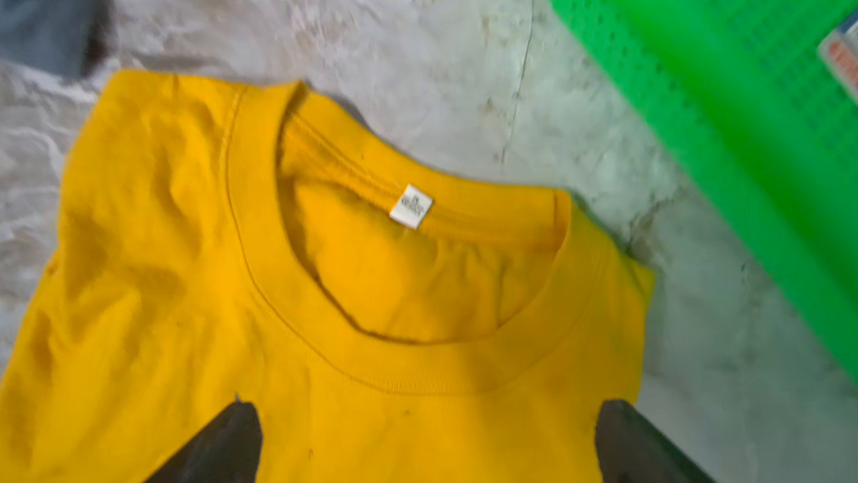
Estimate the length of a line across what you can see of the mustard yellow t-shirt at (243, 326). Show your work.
True size ~ 26.9 cm
Edges: (28, 310), (641, 358)
Size in pixels = sqrt((641 - 28)**2 + (358 - 310)**2) = 615 px
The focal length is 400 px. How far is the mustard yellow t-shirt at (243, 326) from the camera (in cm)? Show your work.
Depth = focal length * true size / size in pixels = 400 * 26.9 / 615 = 17.5 cm
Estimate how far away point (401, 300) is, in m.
0.181
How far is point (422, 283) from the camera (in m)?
0.181
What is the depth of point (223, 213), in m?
0.175
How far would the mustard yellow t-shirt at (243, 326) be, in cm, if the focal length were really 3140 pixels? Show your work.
Depth = focal length * true size / size in pixels = 3140 * 26.9 / 615 = 137.3 cm
